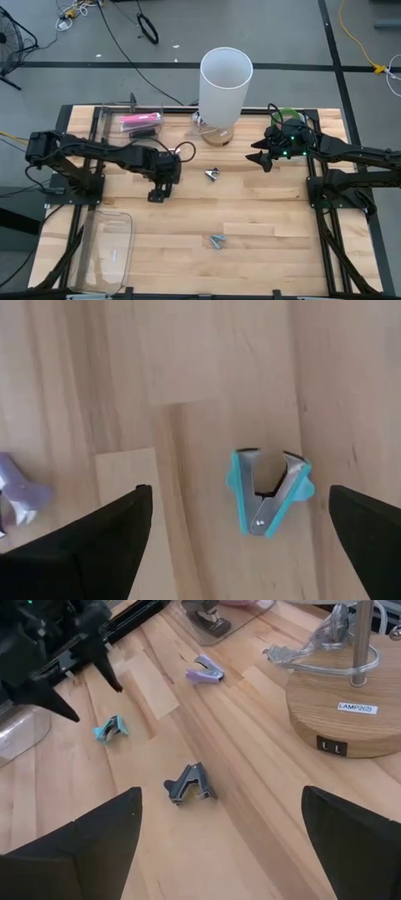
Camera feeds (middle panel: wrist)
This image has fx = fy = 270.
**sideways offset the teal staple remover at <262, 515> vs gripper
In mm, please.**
right: 15 mm

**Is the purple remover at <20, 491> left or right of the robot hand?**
left

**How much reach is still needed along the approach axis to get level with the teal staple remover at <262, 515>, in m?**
0.040 m

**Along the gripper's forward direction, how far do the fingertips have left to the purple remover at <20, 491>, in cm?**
5.4 cm

